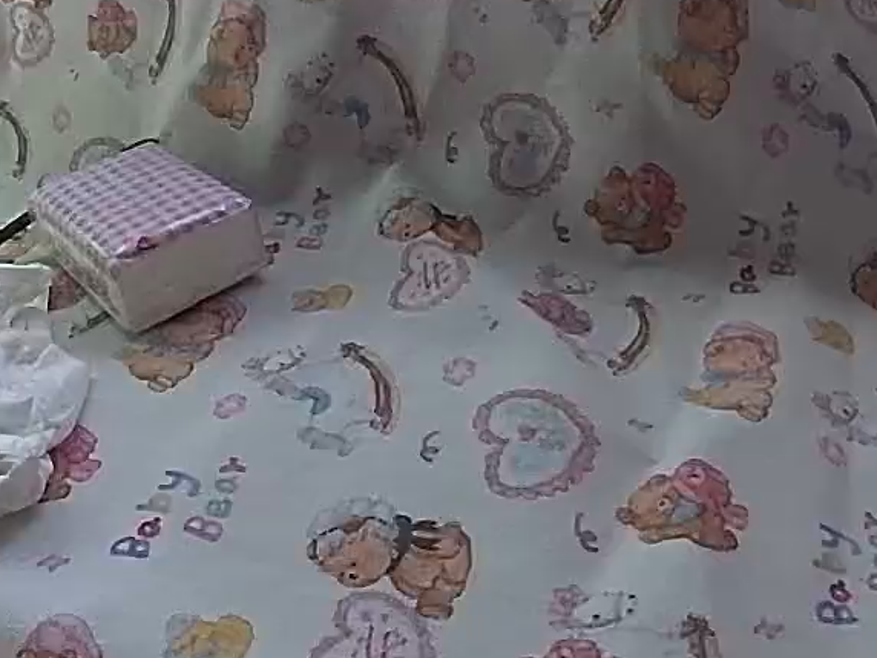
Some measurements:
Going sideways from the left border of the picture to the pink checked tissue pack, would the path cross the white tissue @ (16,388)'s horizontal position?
Yes.

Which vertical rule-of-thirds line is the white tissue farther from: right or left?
Right.

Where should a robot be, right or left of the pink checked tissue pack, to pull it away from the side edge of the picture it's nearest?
Right.

